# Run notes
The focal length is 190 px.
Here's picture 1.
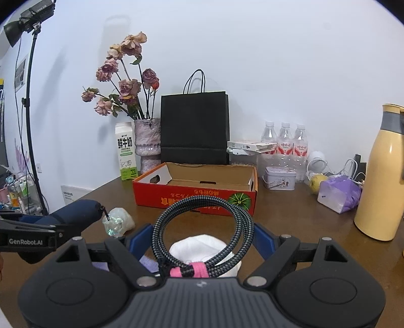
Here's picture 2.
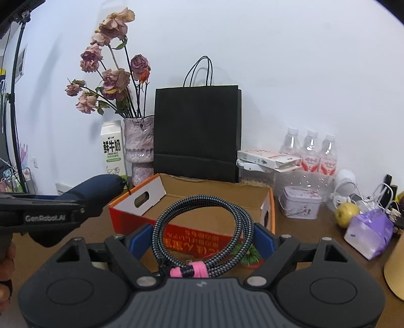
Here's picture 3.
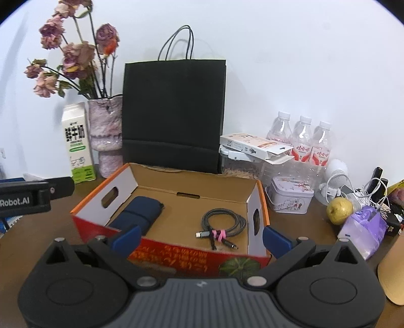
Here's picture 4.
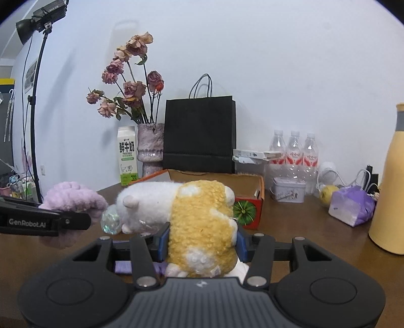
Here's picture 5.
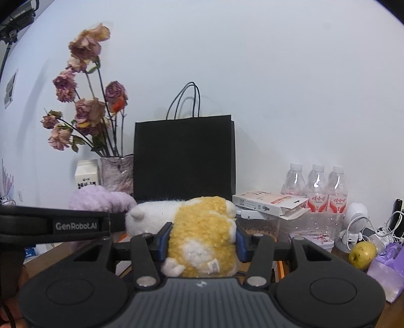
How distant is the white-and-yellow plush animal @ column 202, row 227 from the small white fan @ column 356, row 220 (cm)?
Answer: Just about 46.5 cm.
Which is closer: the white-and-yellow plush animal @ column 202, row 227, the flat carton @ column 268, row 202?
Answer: I'd say the white-and-yellow plush animal.
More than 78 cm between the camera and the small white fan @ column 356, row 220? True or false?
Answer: False
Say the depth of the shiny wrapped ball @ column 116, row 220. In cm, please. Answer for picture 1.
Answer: Approximately 35.1 cm.
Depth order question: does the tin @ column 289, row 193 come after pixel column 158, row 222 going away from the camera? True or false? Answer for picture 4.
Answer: True
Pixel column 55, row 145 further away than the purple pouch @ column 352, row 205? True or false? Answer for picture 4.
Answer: True
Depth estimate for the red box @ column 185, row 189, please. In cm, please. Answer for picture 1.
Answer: Somewhere near 45.5 cm.
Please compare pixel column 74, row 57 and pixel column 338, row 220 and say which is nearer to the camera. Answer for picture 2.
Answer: It's pixel column 338, row 220.
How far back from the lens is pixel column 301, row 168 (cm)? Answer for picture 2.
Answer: Pixel column 301, row 168 sits about 49.4 cm away.
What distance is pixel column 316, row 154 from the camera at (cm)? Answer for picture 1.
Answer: 60.4 cm.
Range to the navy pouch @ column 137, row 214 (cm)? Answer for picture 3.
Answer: Close to 34.5 cm.
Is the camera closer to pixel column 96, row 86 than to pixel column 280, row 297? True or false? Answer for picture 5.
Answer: False
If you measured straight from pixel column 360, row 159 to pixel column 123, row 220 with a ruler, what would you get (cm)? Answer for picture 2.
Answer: Just about 70.6 cm.
